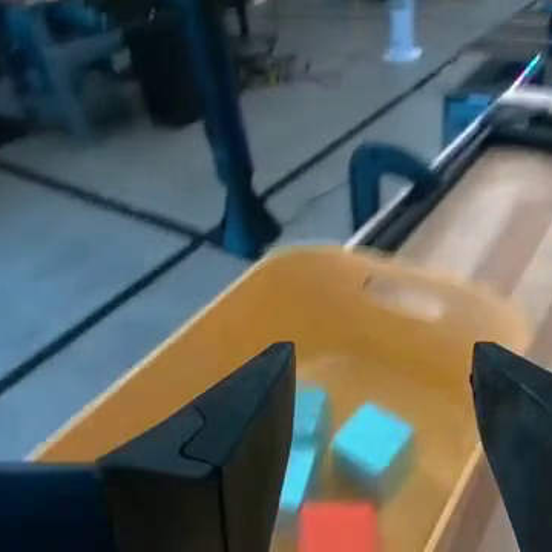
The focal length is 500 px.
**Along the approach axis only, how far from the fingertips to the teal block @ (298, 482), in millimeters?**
About 77 mm

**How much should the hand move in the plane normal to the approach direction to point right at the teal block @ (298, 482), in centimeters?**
3.0 cm to the left, then 10.1 cm down

